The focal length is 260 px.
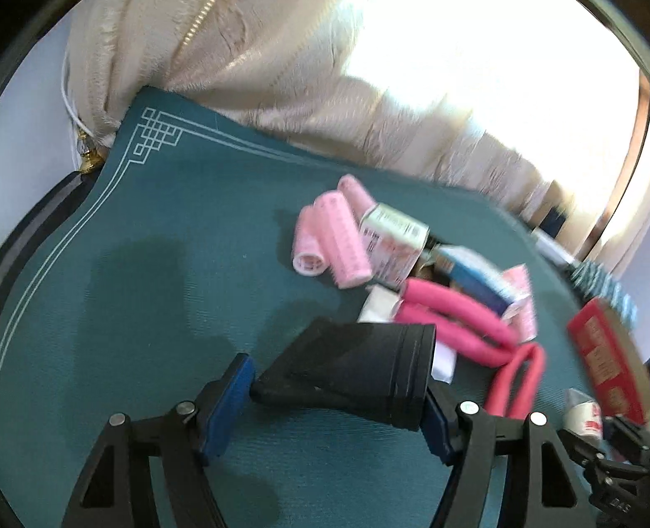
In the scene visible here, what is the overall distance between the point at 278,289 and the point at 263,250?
0.045m

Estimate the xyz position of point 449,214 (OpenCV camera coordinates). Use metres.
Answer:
(0.199, -0.082, 0.369)

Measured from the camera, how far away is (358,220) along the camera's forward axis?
9.34 inches

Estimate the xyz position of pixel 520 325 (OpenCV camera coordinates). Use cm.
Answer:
(17.9, 5.1, 17.8)

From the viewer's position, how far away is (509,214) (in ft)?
1.501

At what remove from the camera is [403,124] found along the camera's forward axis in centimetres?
35.0

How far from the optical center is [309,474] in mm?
97

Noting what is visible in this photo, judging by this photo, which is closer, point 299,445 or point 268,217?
point 299,445

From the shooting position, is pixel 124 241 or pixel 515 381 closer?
pixel 515 381

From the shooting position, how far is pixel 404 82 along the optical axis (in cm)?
30.4

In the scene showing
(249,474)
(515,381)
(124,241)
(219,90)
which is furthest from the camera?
(219,90)

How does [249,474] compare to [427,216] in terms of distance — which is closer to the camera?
[249,474]

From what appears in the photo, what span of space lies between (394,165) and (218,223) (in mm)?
335

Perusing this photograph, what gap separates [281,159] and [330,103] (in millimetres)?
119

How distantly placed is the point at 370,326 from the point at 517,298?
0.143 meters

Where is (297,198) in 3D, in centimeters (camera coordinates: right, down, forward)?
(-3.3, -7.8, 29.5)

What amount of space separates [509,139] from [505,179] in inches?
4.15

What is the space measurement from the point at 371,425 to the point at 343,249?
0.384ft

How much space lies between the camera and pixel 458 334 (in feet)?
0.459

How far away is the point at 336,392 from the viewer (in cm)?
9.0

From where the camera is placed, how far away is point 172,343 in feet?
0.443

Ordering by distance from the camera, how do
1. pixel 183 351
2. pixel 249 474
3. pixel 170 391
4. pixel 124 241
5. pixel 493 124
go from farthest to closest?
pixel 493 124
pixel 124 241
pixel 183 351
pixel 170 391
pixel 249 474

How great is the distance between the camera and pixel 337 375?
0.303ft
